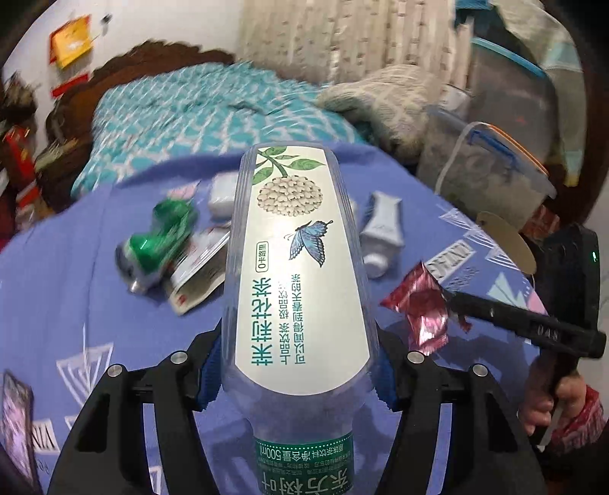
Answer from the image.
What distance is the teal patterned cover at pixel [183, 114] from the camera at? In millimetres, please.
833 millimetres.
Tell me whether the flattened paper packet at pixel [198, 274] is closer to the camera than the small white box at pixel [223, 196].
Yep.
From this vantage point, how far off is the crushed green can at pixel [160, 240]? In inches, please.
7.7 inches.
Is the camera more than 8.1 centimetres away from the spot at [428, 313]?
Yep.
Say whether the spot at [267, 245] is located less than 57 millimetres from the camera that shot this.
Nope.
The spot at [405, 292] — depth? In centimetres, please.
19.0 centimetres.
